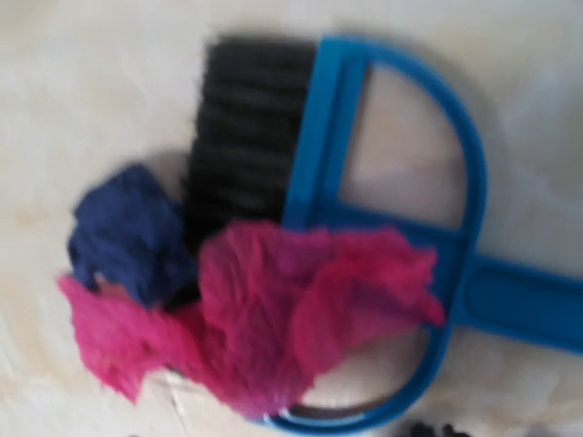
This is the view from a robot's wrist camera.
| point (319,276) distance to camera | 0.115 meters |
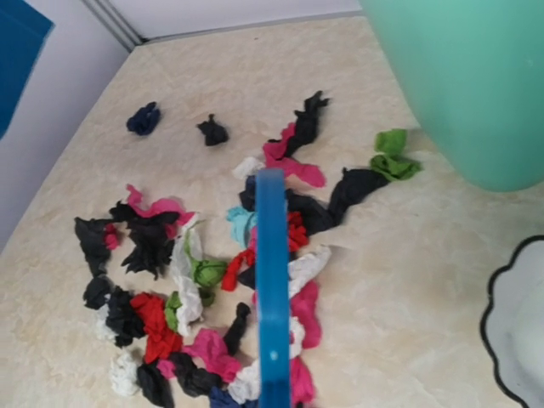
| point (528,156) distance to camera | 0.287 meters |
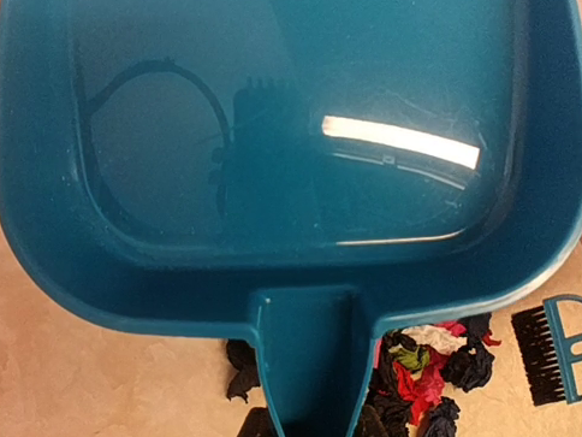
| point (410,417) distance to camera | 0.345 meters |
